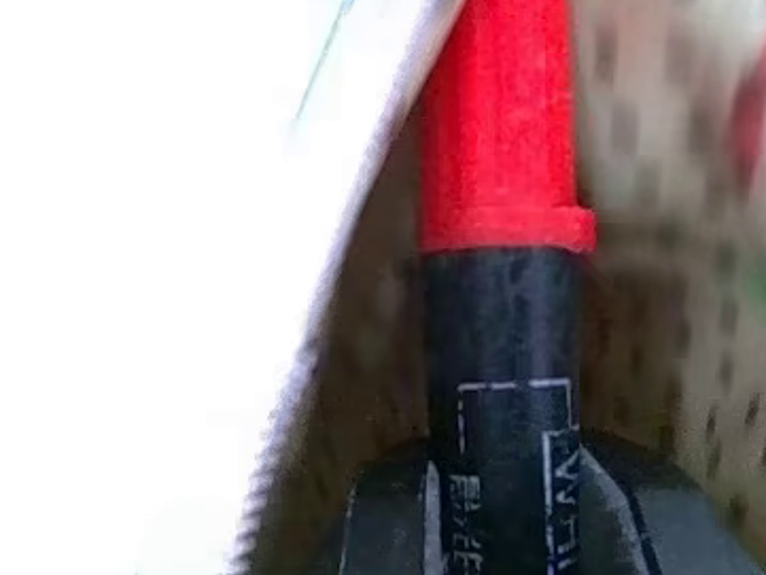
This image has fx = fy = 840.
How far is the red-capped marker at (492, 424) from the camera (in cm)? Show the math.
Physical span ≈ 1.6 cm
Edge pixels: (429, 424), (578, 424)
Apparent span = 578 - 429 = 149 px
Depth = focal length * physical span / apparent span = 840 * 1.6 / 149 = 9.0 cm
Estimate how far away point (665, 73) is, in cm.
9.0
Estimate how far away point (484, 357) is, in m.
0.087
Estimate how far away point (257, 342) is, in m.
0.078
